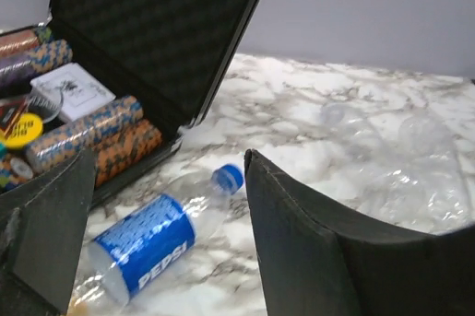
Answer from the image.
### What would you say the width of the blue cap near (229, 175) is? Tell me briefly.
I'd estimate 2.9 centimetres.

### To pick up the blue label, how wide is it across? Tell me briefly.
Approximately 7.1 centimetres.

### When you look at this picture and think about how far things are from the camera, which would you say is nearer, the yellow disc or the blue label? Tell me briefly.
Closer: the blue label

### how far apart the yellow disc near (28, 128) and the blue cap near (229, 175)
Tell me briefly.
roughly 22.7 centimetres

